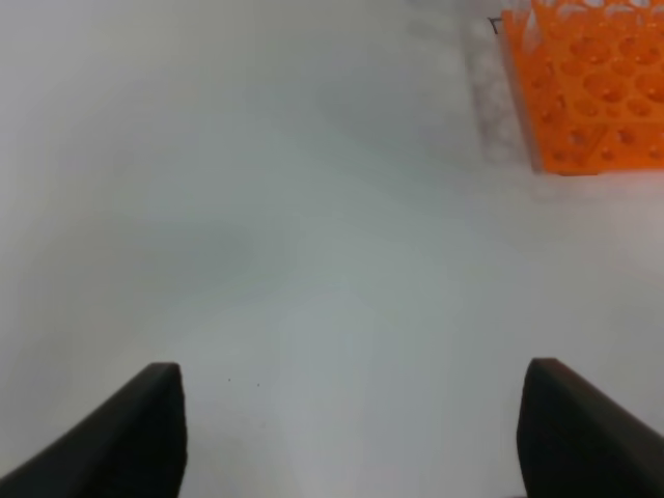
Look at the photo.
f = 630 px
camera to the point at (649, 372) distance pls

37.1 cm, roughly.

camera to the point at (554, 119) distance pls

43.9 cm, roughly.

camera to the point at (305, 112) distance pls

47.5 cm, roughly.

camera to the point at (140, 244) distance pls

41.3 cm, roughly.

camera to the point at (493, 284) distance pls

40.0 cm, roughly.

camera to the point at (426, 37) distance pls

51.9 cm, roughly.

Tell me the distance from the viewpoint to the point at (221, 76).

49.5 cm, roughly.

